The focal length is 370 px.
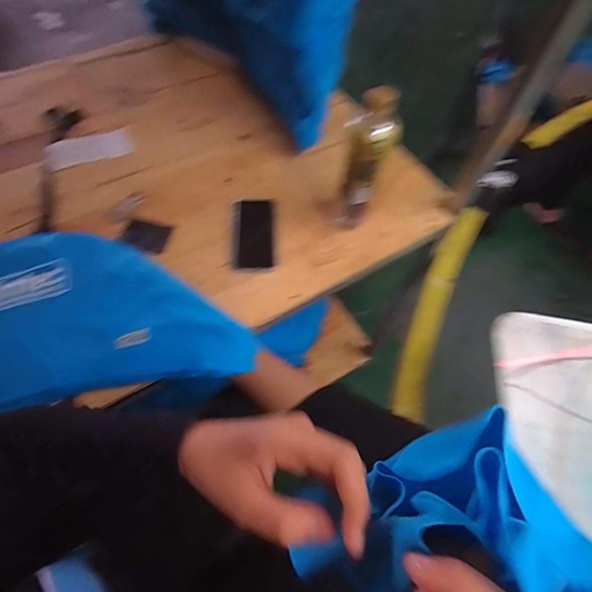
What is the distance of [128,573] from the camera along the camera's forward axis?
0.443m

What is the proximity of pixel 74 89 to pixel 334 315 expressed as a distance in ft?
2.983

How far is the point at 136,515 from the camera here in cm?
45.4

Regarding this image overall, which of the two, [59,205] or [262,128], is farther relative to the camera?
[262,128]

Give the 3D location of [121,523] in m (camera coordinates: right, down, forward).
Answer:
(-0.208, 0.272, 0.444)

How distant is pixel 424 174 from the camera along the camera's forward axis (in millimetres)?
707

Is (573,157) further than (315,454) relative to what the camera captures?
Yes

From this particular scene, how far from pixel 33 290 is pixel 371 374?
0.992m

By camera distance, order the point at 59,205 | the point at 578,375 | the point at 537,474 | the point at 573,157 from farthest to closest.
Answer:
1. the point at 573,157
2. the point at 59,205
3. the point at 578,375
4. the point at 537,474

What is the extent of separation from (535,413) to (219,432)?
0.409 meters

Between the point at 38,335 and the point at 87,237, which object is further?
the point at 87,237

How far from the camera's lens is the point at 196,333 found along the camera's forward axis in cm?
48.2

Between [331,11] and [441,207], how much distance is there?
1.151 feet

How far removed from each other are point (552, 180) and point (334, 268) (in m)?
1.499

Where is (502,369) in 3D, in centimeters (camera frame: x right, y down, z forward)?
(27.1, 9.6, 48.8)

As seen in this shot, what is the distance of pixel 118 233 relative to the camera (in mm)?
610

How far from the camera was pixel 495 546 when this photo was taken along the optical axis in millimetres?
150

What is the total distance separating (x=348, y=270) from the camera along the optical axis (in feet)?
1.928

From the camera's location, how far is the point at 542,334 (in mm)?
518

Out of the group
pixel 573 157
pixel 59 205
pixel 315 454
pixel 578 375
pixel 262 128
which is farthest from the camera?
pixel 573 157

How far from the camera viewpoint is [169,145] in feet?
2.218

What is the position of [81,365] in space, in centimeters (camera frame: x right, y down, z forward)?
(-26.5, 8.6, 45.9)

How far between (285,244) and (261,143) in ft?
0.854
